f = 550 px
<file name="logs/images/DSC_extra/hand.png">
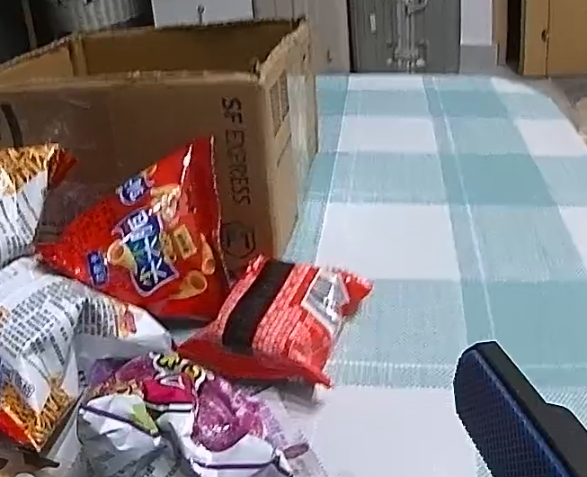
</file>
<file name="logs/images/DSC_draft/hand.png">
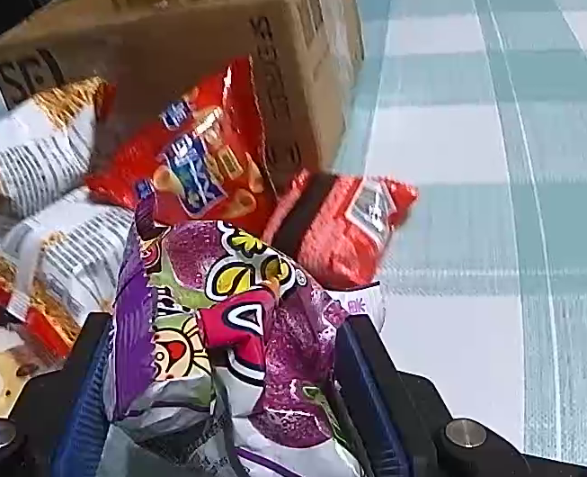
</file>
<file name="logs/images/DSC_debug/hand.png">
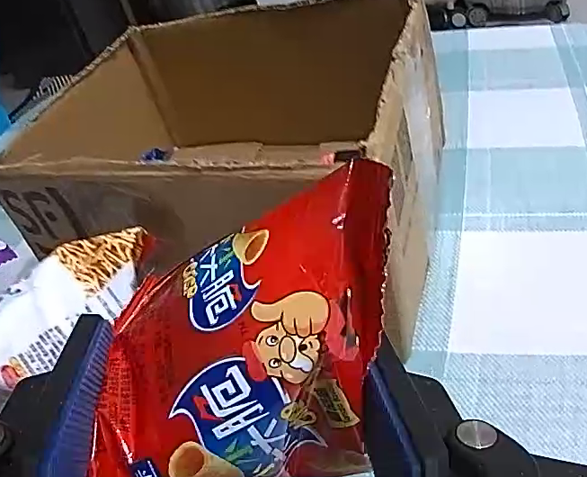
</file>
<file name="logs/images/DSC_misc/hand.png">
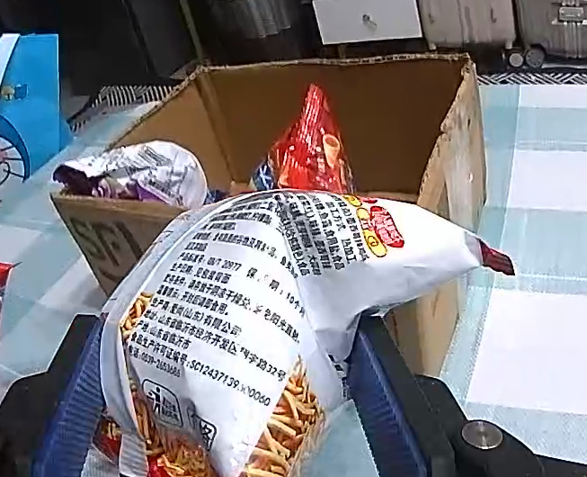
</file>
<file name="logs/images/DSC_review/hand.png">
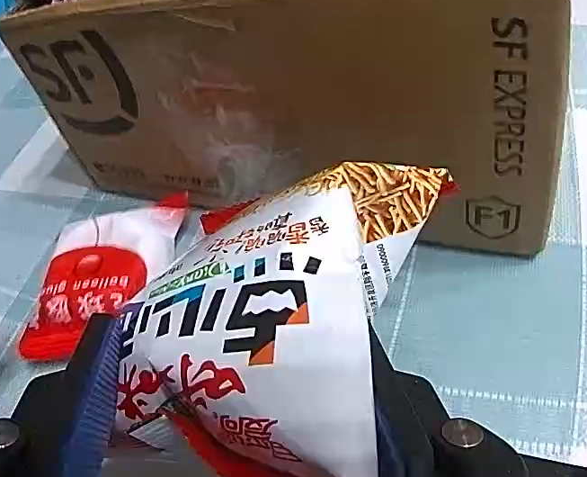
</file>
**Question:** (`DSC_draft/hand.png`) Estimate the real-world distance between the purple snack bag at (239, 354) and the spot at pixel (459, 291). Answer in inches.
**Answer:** 5.4

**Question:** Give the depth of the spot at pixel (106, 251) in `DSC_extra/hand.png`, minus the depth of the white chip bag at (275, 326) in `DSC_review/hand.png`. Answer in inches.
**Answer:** 4.7

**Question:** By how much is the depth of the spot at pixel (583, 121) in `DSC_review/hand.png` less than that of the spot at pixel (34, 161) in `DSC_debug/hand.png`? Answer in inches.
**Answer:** 2.2

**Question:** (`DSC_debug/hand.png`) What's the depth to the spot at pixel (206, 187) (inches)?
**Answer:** 7.5

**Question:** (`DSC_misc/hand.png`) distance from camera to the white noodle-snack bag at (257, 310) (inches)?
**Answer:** 4.2

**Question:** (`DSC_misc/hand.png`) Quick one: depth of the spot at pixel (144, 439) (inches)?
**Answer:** 4.2

